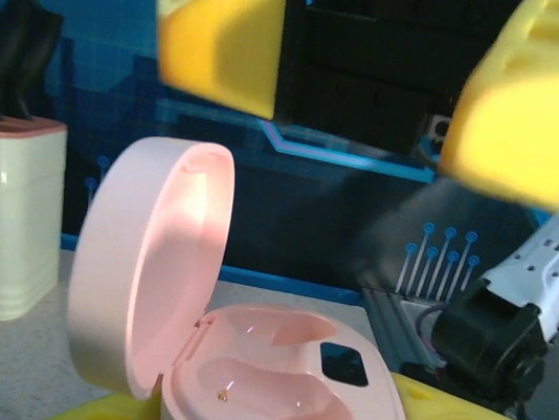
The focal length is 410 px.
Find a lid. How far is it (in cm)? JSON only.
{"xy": [125, 301], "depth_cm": 5.4}
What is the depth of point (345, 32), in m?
0.148
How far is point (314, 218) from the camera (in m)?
0.667
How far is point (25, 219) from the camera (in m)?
0.415
